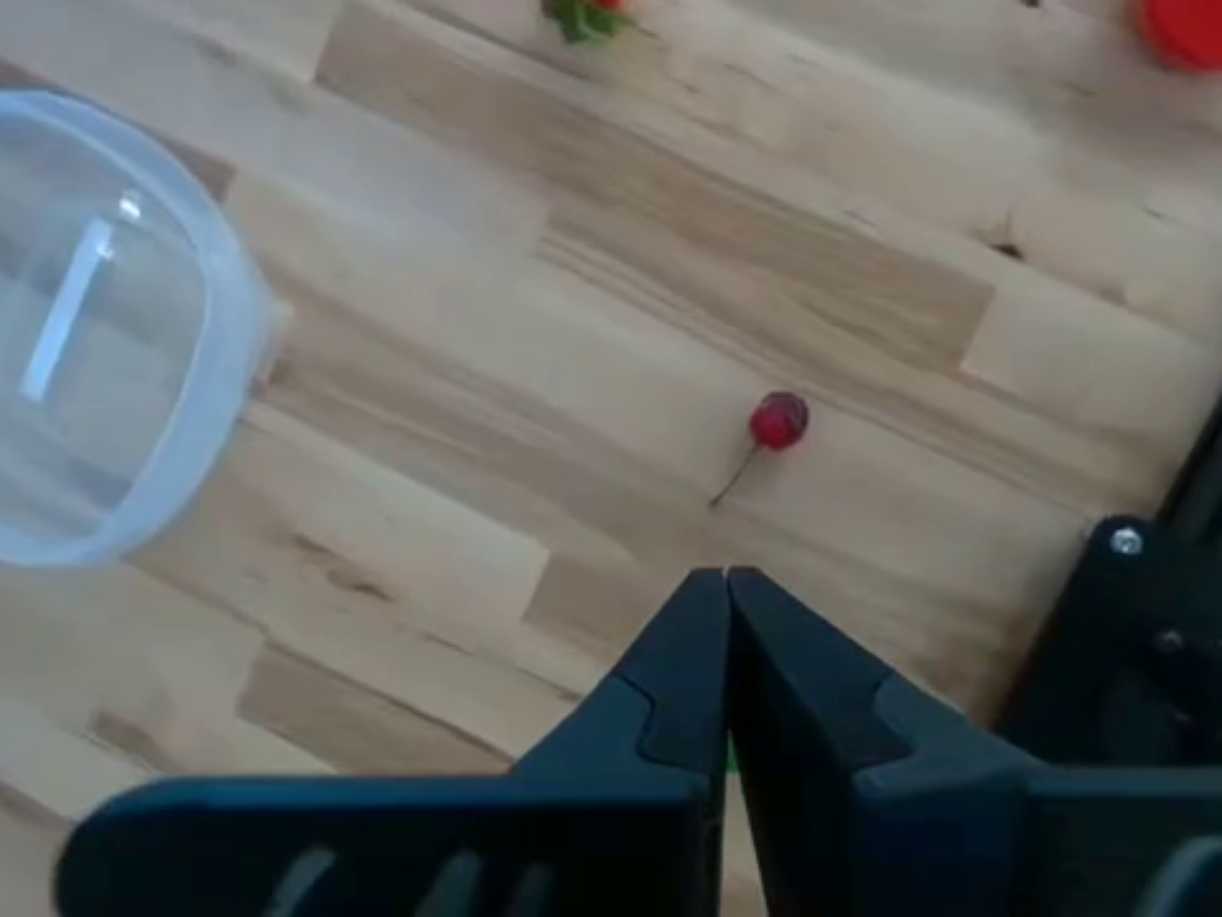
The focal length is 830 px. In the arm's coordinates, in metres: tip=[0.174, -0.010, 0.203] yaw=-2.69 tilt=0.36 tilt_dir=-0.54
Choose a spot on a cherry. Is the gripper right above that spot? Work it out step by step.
Cherry: pixel (775, 424)
Where the gripper would land: (790, 479)
Gap right in the picture ≈ -0.005 m
Gap up in the picture ≈ 0.021 m
Picture right, in the arm's axes = (cos(yaw), sin(yaw)) = (cos(-2.69), sin(-2.69)) = (-0.900, -0.436)
Picture up, in the arm's axes = (-sin(yaw), cos(yaw)) = (0.436, -0.900)
Move = gap right × picture right + gap up × picture up = -0.005 × (-0.900, -0.436) + 0.021 × (0.436, -0.900) = (0.014, -0.017) m
Target = tip + move = (0.174, -0.010) + (0.014, -0.017) = (0.188, -0.027) m
Distance to move = √(0.014² + (-0.017)²) = 0.022 m
Lined up (within 0.02 m)? 0.022 ≥ 0.02, so no
